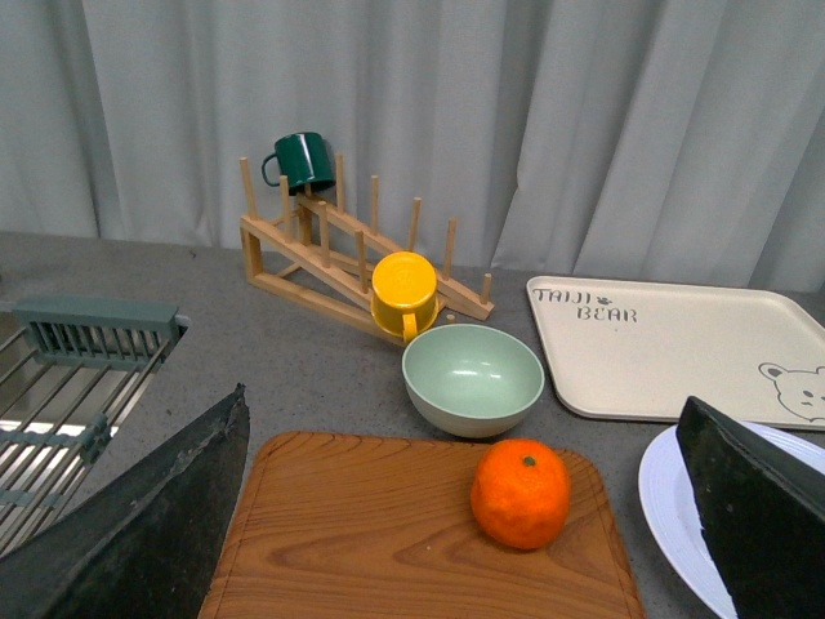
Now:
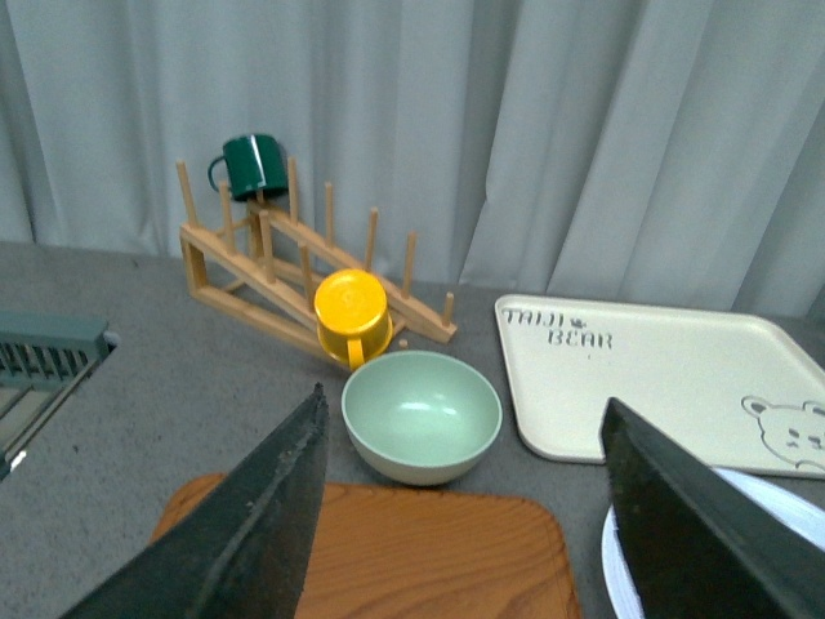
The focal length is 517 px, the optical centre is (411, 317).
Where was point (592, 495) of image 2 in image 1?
[625, 447]
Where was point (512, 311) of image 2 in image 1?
[542, 290]
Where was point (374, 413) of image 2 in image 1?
[431, 376]
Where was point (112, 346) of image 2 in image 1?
[184, 327]
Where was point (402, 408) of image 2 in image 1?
[455, 373]
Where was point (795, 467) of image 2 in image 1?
[810, 422]
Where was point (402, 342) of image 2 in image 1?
[450, 316]
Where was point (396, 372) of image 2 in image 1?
[445, 342]
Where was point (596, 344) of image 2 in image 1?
[622, 319]
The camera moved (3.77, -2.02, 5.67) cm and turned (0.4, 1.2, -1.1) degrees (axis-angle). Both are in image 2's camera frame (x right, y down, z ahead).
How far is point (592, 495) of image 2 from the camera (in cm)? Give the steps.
Match in image 1: (625, 447)
Lens distortion: small
Without the rotation = (625, 447) rotated by (-0.4, -1.2, 1.1) degrees = (610, 454)
Shift in y = 454 - 495 = -41 px
Pixels from centre = 454 - 317 = 137 px
Depth = (focal length * move down - pixels from centre * move ahead) / shift = (517 * (-2.02) - 137 * 5.67) / (-41) = (-1044.34 - 776.79) / (-41) = -1821.13 / (-41) = 44.4 cm
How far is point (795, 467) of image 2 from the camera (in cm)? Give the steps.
Match in image 1: (810, 422)
Lens distortion: small
Without the rotation = (810, 422) rotated by (-0.4, -1.2, 1.1) degrees = (791, 432)
Shift in y = 432 - 467 = -35 px
Pixels from centre = 432 - 317 = 115 px
Depth = (focal length * move down - pixels from centre * move ahead) / shift = (517 * (-2.02) - 115 * 5.67) / (-35) = (-1044.34 - 652.05) / (-35) = -1696.39 / (-35) = 48.5 cm
